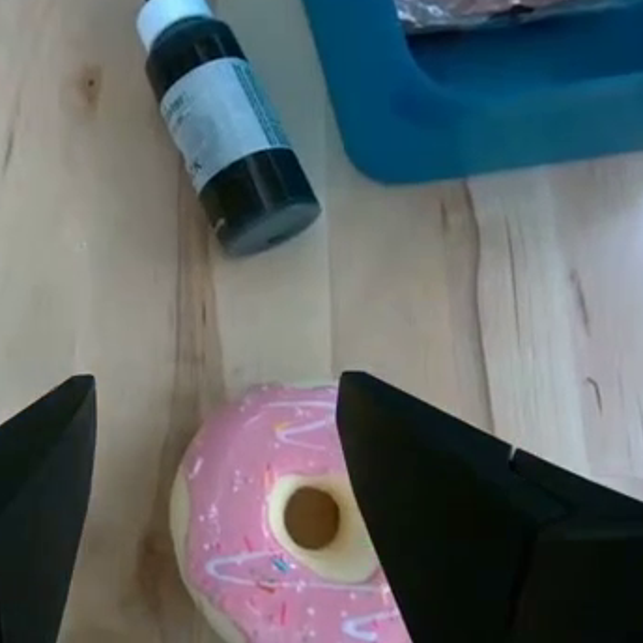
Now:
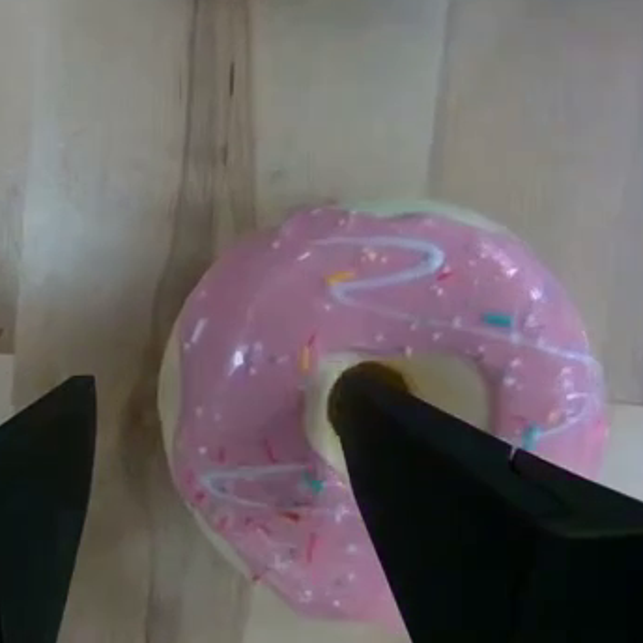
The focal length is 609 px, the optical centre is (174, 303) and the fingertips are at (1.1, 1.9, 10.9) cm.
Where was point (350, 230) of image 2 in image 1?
[286, 397]
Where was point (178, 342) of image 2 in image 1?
[183, 476]
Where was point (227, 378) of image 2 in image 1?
[219, 494]
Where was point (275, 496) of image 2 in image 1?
[257, 575]
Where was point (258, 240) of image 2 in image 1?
[230, 408]
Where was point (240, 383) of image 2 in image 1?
[227, 497]
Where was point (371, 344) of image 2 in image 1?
[306, 468]
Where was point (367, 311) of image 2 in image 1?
[301, 446]
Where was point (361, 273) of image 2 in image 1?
[294, 423]
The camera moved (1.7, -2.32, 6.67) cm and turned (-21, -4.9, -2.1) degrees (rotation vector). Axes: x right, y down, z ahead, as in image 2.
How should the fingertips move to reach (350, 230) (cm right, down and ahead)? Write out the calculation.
In image 1: (286, 397)
Lens distortion: small
Without the rotation = (286, 397) rotated by (21, 4.9, 2.1) degrees = (343, 176)
Shift in y = 176 − 230 = -54 px
Pixels from centre = 176 − 303 = -127 px
Depth = (focal length × move down − pixels from centre × move ahead) ÷ shift = (609 × (-2.32) − (-127) × 6.67) ÷ (-54) = (-1412.88 − (-847.09)) ÷ (-54) = -565.79 ÷ (-54) = 10.5 cm
Right of the camera = (x − centre x) × depth ÷ focal length = (350 − 174) × 10.5 ÷ 609 = 3.0 cm
Down from the camera = (y − centre y) × depth ÷ focal length = (230 − 303) × 10.5 ÷ 609 = -1.3 cm
From the fingertips = (right, down, depth) − fingertips = (3.0, -1.3, 10.5) − (1.1, 1.9, 10.9) = (1.9, -3.2, -0.4) cm
Would closing now pinch that exact spot? no
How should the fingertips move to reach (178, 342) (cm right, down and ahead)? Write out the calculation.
In image 1: (183, 476)
Lens distortion: small
Without the rotation = (183, 476) rotated by (21, 4.9, 2.1) degrees = (233, 250)
Shift in y = 250 − 342 = -92 px
Pixels from centre = 250 − 303 = -53 px
Depth = (focal length × move down − pixels from centre × move ahead) ÷ shift = (609 × (-2.32) − (-53) × 6.67) ÷ (-92) = (-1412.88 − (-353.51)) ÷ (-92) = -1059.37 ÷ (-92) = 11.5 cm
Right of the camera = (x − centre x) × depth ÷ focal length = (178 − 174) × 11.5 ÷ 609 = 0.1 cm
Down from the camera = (y − centre y) × depth ÷ focal length = (342 − 303) × 11.5 ÷ 609 = 0.7 cm
From the fingertips = (right, down, depth) − fingertips = (0.1, 0.7, 11.5) − (1.1, 1.9, 10.9) = (-1.0, -1.2, 0.6) cm
Would closing now pinch that exact spot? maybe
